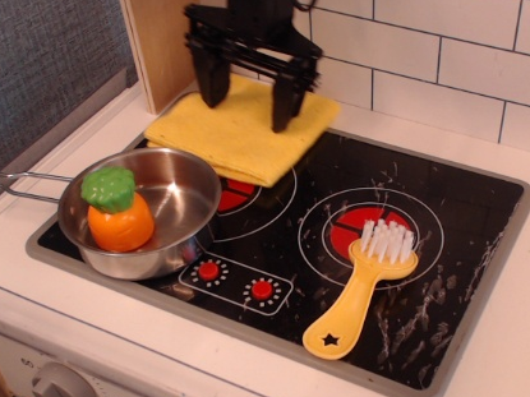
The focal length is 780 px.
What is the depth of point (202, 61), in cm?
53.1
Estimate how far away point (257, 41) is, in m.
0.503
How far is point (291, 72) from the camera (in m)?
0.510
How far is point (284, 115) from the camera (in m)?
0.532
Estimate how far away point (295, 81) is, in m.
0.508
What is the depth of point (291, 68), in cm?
51.2
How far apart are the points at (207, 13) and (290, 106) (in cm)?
8.3
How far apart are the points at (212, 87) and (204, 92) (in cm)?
0.7
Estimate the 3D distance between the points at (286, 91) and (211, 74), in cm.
6.3
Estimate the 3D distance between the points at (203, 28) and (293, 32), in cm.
6.3
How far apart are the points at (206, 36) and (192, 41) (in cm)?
1.0
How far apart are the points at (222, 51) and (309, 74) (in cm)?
6.6
